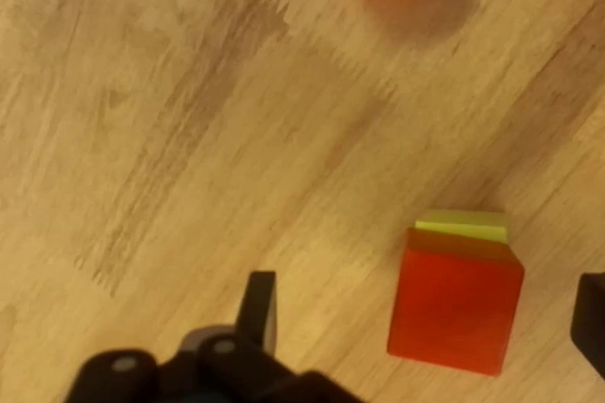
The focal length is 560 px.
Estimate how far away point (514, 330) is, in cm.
21.0
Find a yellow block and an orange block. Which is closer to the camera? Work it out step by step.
Yellow block: at (481, 225), depth ~ 17.7 cm
Orange block: at (461, 275), depth ~ 15.6 cm
Compare the depths: 15.6 < 17.7
Closer: orange block
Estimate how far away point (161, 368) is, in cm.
11.5
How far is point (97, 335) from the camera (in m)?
0.239
